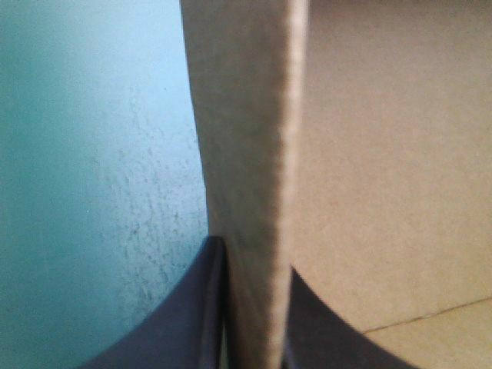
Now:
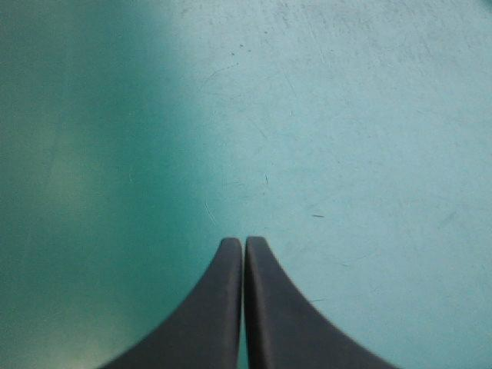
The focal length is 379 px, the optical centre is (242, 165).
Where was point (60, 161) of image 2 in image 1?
out of view
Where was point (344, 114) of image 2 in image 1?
out of view
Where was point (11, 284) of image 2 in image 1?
out of view
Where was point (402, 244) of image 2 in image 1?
out of view
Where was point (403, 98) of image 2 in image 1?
out of view
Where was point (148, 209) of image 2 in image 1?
out of view
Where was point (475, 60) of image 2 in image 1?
out of view
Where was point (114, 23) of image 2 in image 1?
out of view
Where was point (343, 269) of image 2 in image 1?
out of view
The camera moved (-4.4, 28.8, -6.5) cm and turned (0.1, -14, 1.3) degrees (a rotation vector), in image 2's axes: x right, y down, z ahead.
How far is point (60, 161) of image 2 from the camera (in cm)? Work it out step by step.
Match in image 1: out of view, so can't triangulate
Depth ≈ 33.4 cm
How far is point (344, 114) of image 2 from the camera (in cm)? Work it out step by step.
Match in image 1: out of view, so can't triangulate
Depth ≈ 34.6 cm
